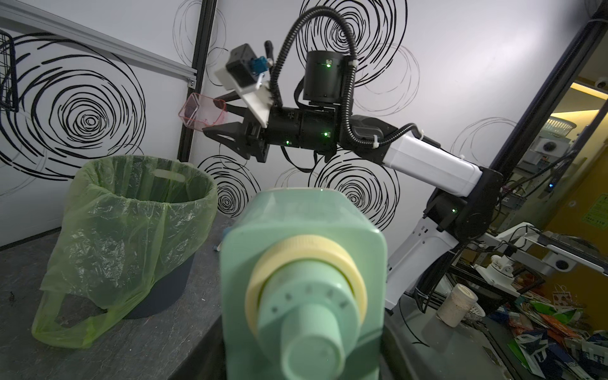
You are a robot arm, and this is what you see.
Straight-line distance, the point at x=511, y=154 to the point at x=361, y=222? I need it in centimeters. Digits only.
79

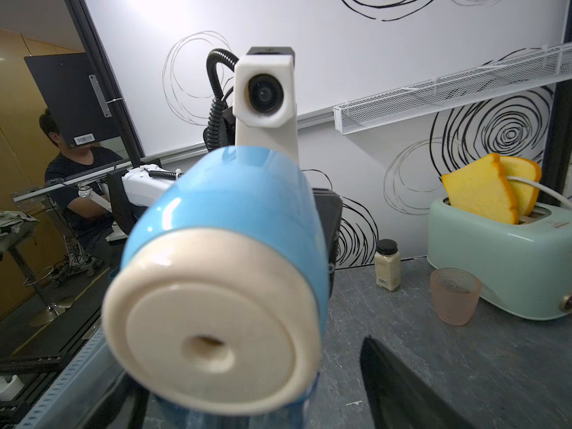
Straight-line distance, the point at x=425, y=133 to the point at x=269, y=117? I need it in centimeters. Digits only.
62

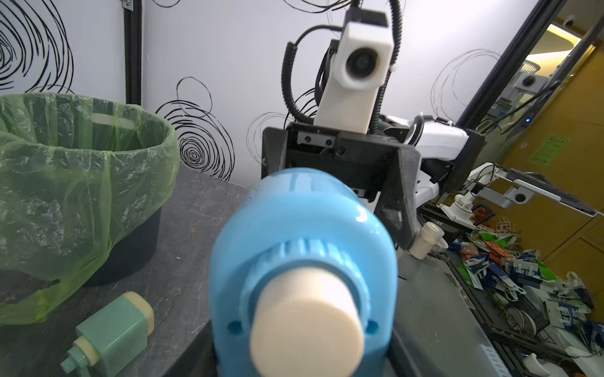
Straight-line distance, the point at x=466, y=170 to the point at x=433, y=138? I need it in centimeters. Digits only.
13

